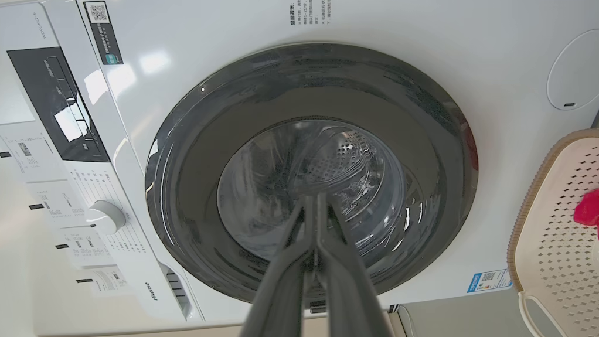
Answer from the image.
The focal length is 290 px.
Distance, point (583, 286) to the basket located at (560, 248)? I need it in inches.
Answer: approx 2.6 inches
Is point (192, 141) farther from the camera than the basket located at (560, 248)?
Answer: No
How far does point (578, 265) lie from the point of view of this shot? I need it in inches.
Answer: Point (578, 265) sits about 18.1 inches away.
